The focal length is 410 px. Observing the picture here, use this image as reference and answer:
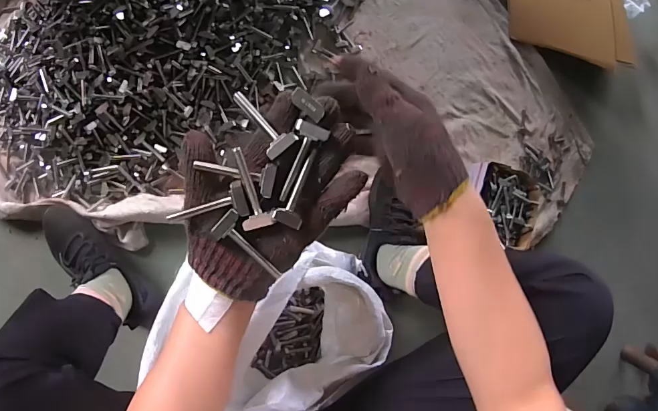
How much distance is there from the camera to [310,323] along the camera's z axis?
57.9 cm

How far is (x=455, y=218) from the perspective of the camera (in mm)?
305

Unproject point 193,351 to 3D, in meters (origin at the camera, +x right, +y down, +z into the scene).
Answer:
(-0.102, 0.111, 0.286)

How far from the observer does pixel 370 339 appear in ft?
1.410

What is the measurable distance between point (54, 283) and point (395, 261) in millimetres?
555

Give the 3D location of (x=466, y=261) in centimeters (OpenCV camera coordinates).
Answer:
(10.9, 4.2, 30.7)

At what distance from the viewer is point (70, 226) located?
1.767ft

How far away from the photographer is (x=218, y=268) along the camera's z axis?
0.981 ft

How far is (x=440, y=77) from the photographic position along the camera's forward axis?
2.579ft

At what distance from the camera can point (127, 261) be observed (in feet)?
1.906

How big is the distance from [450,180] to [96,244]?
498mm

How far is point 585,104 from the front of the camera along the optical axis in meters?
0.874

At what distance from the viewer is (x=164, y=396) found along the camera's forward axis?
0.272 m

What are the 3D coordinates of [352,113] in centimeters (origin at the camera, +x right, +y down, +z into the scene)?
(2.3, -8.4, 36.8)

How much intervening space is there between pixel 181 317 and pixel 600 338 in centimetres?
43.4
